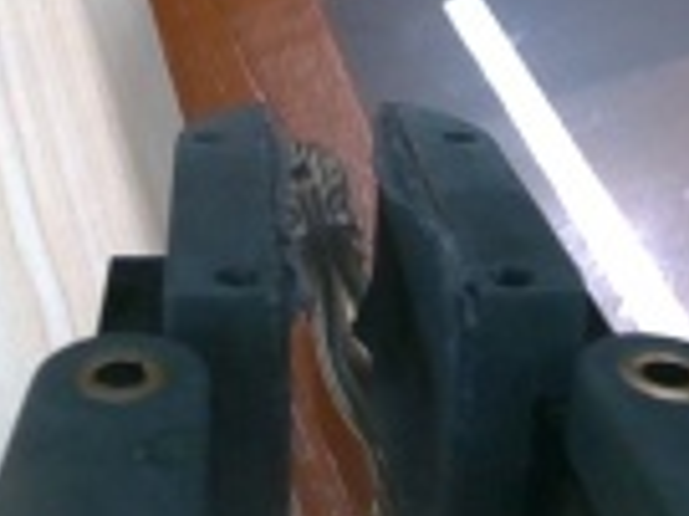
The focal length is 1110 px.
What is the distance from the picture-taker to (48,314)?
200 mm

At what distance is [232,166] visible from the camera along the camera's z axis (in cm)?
9.4

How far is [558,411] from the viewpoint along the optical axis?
0.080 m

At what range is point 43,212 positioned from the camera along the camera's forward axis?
20.9cm

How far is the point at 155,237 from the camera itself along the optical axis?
0.204 meters

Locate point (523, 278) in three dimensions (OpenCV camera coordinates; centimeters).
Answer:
(1.2, 0.1, 8.0)

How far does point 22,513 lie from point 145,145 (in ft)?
0.523

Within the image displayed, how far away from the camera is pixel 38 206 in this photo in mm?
210

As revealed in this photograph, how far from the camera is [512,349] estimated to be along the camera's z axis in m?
0.079

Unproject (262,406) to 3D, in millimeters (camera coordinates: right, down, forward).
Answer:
(-6, 10, 80)

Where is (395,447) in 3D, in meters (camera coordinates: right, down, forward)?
(0.004, 0.015, 0.093)

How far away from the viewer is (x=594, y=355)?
0.075m

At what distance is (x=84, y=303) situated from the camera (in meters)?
0.200
